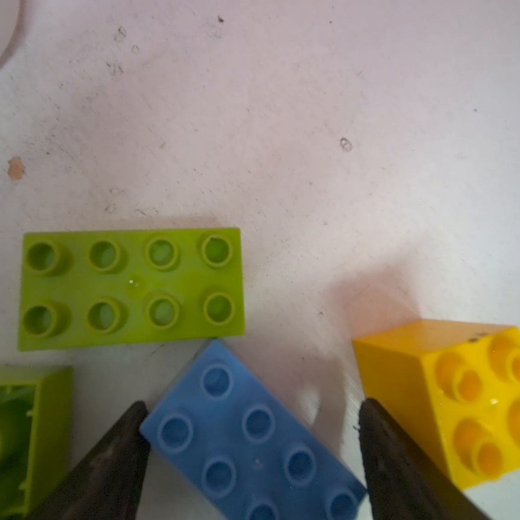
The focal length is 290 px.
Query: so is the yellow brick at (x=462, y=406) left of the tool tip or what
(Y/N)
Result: N
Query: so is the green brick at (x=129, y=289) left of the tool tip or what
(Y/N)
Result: Y
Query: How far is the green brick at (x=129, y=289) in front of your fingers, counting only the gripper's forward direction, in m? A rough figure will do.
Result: 0.01 metres
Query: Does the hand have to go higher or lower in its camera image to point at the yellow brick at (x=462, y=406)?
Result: up
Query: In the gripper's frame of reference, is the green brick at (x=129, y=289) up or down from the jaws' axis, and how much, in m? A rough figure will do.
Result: up by 0.04 metres
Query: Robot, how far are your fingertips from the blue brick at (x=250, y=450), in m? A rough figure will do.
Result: 0.01 metres
